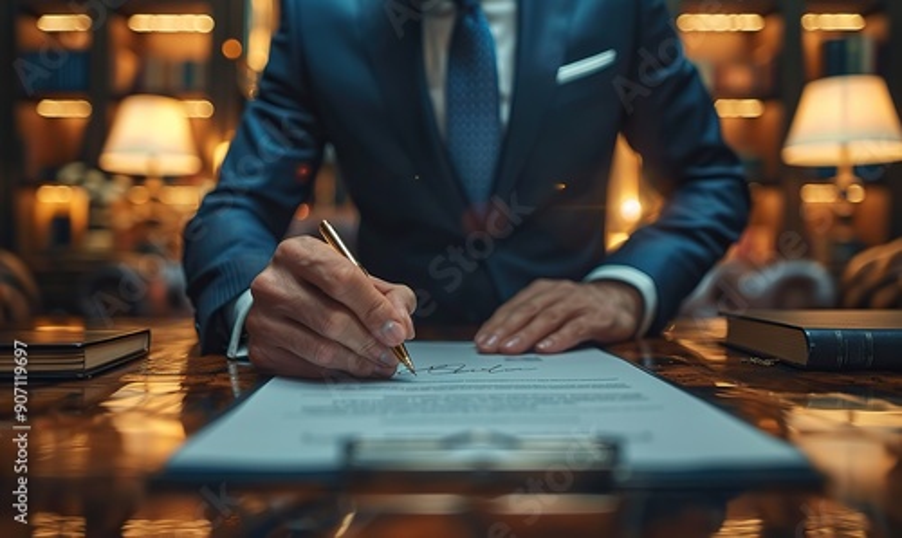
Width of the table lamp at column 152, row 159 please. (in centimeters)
approx. 31.4 centimeters
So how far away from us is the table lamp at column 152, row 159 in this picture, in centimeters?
approx. 426.0 centimeters
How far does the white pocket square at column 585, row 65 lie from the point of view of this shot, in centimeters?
approx. 154.1 centimeters
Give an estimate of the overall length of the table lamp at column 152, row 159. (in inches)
approx. 19.4 inches
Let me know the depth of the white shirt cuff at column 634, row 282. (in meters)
approx. 1.346 meters
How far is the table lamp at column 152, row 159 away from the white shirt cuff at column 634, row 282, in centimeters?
approx. 315.5 centimeters
